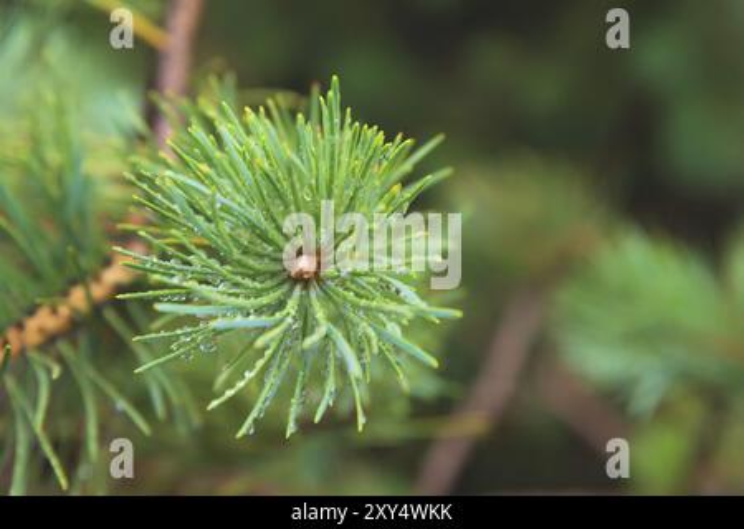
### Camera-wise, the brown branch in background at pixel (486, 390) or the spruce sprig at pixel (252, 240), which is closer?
the spruce sprig

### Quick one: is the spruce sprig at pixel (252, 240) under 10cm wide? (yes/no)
yes

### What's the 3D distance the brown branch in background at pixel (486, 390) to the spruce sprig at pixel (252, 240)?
18.2cm

